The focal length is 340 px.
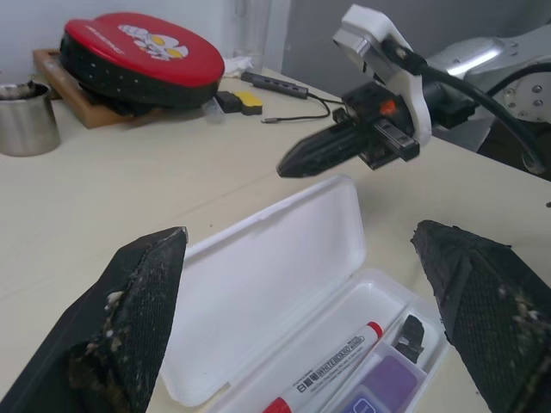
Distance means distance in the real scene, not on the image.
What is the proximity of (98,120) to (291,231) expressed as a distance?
382mm

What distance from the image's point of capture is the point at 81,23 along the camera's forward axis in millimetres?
443

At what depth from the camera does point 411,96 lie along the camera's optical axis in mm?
237

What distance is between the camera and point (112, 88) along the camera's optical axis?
1.470ft

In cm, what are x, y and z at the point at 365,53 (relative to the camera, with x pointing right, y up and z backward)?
(5.9, 10.1, -22.0)

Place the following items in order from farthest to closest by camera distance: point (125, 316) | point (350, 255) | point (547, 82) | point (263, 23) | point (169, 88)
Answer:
1. point (263, 23)
2. point (169, 88)
3. point (350, 255)
4. point (547, 82)
5. point (125, 316)

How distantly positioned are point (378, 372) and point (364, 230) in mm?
166

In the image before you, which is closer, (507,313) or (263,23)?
(507,313)

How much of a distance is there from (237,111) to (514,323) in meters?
0.592

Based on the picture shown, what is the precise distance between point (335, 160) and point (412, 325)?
0.146 metres

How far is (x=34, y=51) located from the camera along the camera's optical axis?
1.740 feet

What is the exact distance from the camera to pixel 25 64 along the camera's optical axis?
1.758 ft

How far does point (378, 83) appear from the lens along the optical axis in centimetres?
25.7

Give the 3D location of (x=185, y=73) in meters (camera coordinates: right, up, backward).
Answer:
(-0.130, 0.195, -0.490)

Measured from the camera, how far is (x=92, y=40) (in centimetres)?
42.9

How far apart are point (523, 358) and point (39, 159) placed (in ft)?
1.640

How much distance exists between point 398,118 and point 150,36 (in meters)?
0.438

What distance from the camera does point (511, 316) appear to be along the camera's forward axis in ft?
0.211

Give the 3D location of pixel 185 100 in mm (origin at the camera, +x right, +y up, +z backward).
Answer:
(-135, 162, -510)

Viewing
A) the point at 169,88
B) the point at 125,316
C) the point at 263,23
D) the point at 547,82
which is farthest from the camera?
the point at 263,23

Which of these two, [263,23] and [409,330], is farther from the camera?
[263,23]

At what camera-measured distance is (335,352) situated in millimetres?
254

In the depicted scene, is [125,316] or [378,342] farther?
[378,342]
